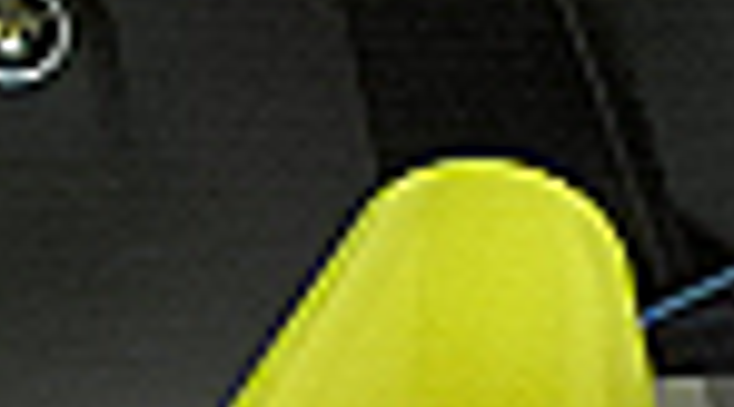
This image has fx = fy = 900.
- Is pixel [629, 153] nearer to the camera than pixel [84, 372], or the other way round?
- pixel [84, 372]
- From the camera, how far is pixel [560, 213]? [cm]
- 16.8 centimeters
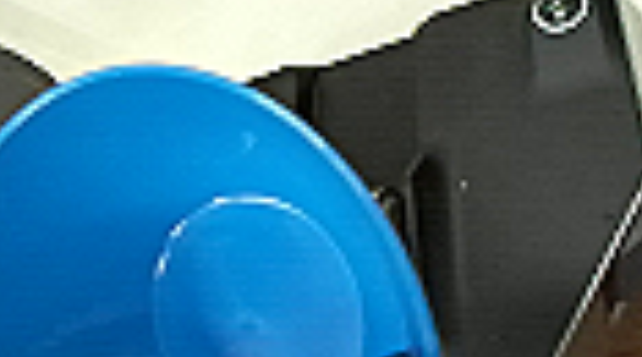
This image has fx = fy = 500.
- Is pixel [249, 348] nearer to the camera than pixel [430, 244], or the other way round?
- pixel [249, 348]
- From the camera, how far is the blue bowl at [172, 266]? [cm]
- 20.6 centimeters
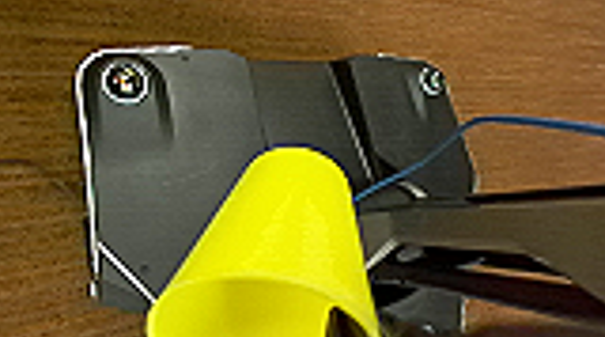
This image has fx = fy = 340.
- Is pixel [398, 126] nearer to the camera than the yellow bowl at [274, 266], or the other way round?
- the yellow bowl at [274, 266]
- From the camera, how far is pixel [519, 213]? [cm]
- 21.3 centimeters
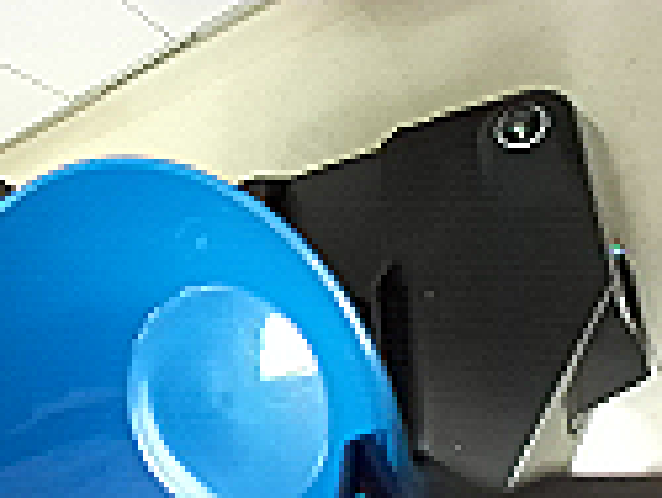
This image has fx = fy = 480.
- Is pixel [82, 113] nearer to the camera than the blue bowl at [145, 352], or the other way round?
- the blue bowl at [145, 352]
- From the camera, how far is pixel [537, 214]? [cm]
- 50.9 centimeters
